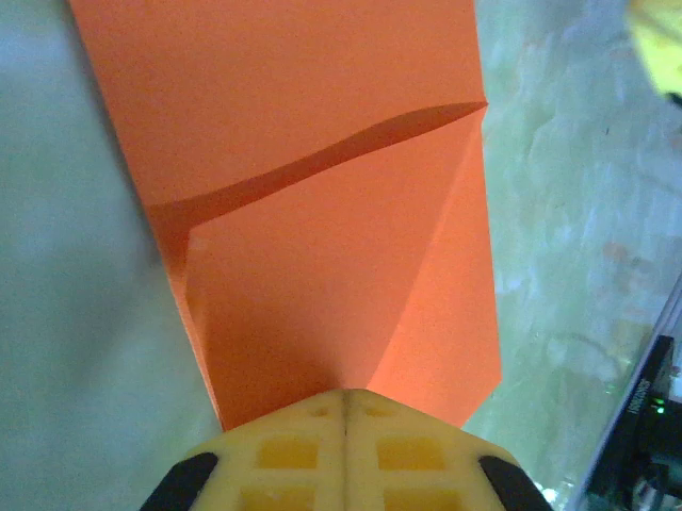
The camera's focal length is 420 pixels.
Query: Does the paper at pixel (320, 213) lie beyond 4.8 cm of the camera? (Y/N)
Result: Y
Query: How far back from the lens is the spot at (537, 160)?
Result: 15.4 cm
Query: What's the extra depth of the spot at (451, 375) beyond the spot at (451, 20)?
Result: 2.1 cm
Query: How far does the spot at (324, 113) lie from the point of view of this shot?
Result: 8.3 cm
